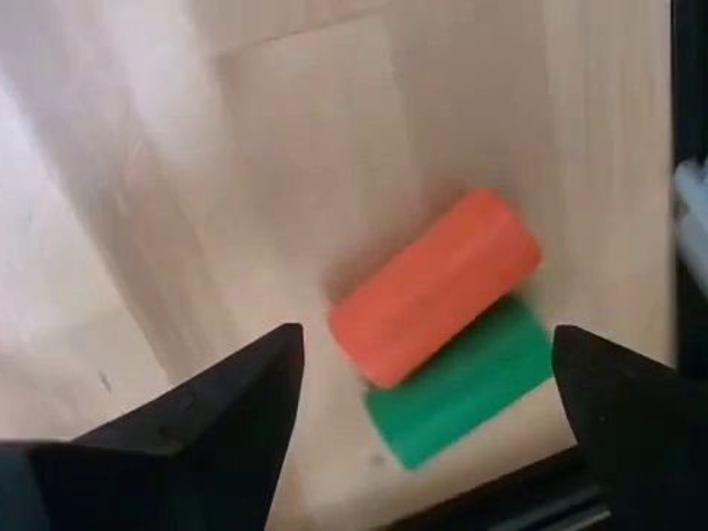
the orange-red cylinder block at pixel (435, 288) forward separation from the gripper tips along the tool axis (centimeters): 2
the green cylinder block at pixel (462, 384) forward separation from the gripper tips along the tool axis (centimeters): 3
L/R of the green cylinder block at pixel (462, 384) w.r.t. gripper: right
